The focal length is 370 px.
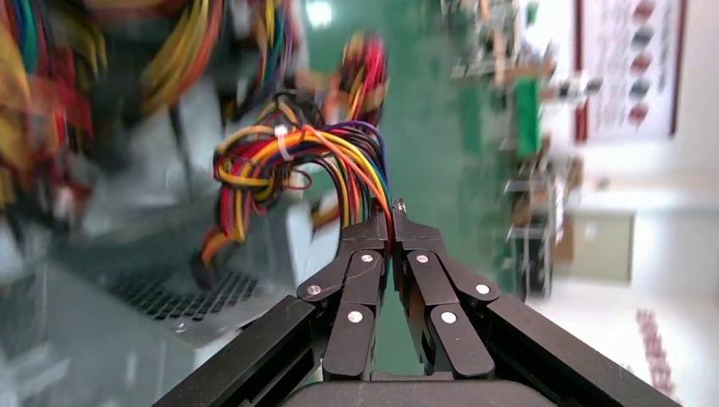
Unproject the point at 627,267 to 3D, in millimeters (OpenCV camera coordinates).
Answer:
(2788, 626, 3842)

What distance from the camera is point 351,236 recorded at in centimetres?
13.1

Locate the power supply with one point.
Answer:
(152, 289)

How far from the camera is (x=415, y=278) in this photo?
0.350ft

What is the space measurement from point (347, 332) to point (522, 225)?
4116mm

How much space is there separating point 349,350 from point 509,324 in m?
0.04

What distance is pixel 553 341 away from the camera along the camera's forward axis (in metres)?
0.08

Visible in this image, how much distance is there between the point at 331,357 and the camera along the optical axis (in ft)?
0.25

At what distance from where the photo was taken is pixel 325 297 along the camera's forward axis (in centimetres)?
9.9

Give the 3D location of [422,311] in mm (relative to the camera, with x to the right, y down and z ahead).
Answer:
(16, 27, 97)

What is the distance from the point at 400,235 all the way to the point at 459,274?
0.03 meters

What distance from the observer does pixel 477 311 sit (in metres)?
0.10

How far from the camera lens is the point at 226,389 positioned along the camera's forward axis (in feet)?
0.23

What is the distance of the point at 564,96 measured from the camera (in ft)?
12.93
